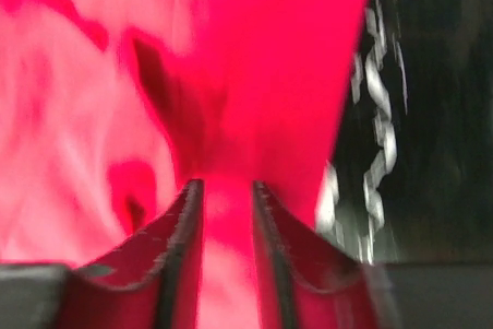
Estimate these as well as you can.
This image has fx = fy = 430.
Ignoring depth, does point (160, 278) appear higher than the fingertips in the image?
no
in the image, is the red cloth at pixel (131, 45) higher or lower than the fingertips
higher
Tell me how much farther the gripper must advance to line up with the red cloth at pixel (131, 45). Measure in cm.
4.1 cm
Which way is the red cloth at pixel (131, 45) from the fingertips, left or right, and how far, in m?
0.034 m to the left
